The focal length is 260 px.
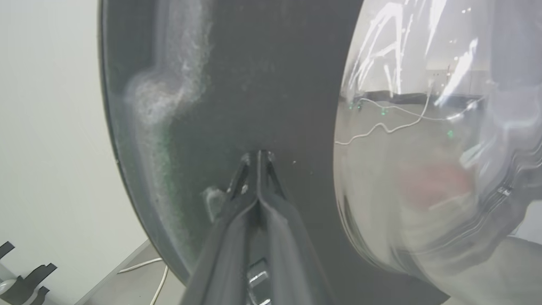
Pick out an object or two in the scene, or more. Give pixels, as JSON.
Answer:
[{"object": "washing machine door", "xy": [250, 62]}]

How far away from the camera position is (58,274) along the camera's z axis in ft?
1.562

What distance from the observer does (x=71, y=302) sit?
50.6 centimetres

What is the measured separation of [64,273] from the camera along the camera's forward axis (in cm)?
48.5

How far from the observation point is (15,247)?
0.426 meters
